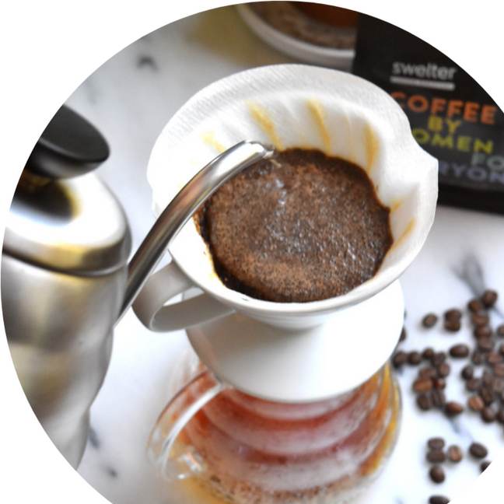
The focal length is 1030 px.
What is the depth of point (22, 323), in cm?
33.6
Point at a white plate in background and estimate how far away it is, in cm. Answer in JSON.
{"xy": [296, 44], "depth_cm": 62.4}
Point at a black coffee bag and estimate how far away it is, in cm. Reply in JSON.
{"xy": [452, 124], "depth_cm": 56.0}
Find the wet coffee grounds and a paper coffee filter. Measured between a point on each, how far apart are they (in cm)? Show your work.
Wet coffee grounds: at (296, 228), depth: about 41.9 cm
Paper coffee filter: at (306, 125), depth: about 43.5 cm
Gap in the image plane: about 4.4 cm
Depth gap = 43.5 - 41.9 = 1.6 cm
Total distance = sqrt(gap in the image plane^2 + depth gap^2) = sqrt(4.4^2 + 1.6^2) = 4.7 cm
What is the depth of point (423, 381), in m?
0.561
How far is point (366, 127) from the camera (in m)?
0.425
